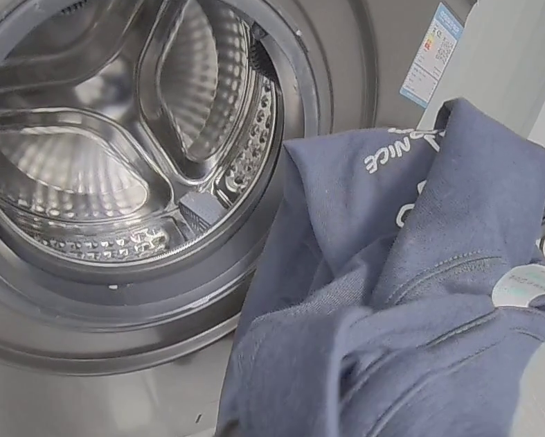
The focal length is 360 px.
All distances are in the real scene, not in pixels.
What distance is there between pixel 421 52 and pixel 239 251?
0.976ft

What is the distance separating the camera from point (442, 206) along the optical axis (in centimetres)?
14.4

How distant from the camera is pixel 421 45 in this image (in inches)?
13.60

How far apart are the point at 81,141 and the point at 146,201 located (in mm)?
155

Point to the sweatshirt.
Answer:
(377, 370)

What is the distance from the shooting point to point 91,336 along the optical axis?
0.324m

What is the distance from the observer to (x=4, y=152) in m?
0.430

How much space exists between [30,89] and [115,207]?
0.736ft

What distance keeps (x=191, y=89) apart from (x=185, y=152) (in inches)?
4.24

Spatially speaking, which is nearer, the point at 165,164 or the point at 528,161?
the point at 528,161

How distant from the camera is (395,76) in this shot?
35.2cm

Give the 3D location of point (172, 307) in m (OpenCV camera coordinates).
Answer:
(-0.105, 0.092, 0.362)

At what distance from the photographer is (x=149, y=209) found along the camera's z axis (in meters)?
0.617

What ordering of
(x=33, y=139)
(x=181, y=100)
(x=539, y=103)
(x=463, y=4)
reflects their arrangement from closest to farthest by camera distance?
(x=463, y=4) → (x=33, y=139) → (x=181, y=100) → (x=539, y=103)

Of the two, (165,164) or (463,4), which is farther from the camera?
(165,164)

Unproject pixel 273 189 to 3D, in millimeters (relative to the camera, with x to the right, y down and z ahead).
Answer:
(1, -33, 398)

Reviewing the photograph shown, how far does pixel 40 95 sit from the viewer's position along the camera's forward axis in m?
0.432

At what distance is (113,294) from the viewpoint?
350mm
